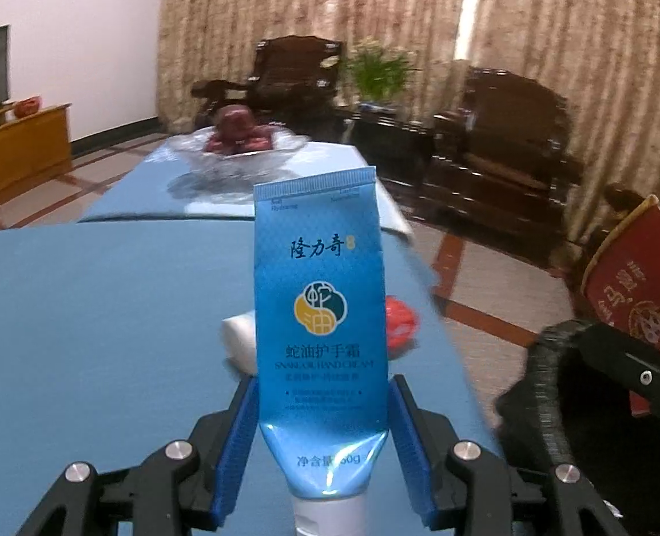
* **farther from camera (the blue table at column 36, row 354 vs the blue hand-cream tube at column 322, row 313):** the blue table
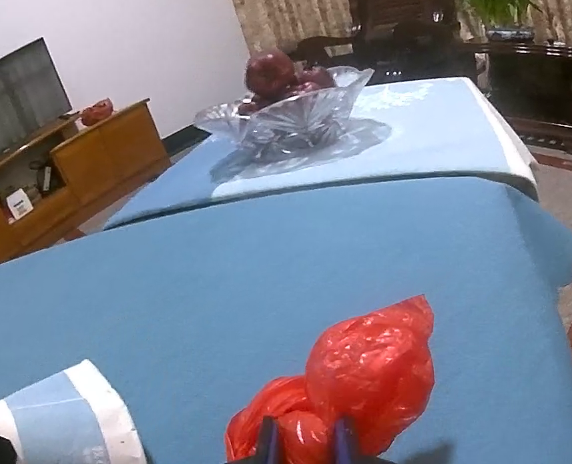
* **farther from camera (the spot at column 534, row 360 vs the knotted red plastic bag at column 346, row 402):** the spot at column 534, row 360
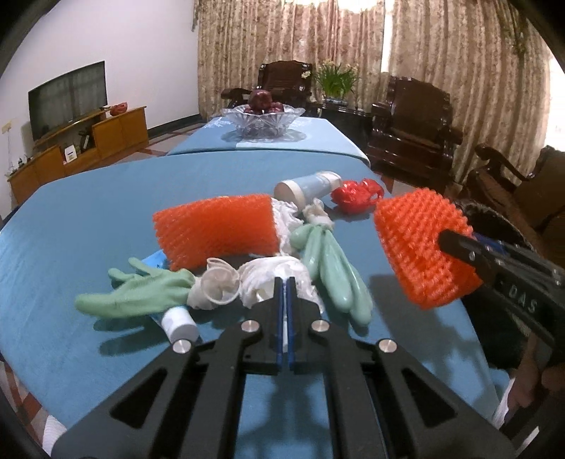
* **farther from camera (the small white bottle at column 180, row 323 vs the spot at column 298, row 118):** the spot at column 298, row 118
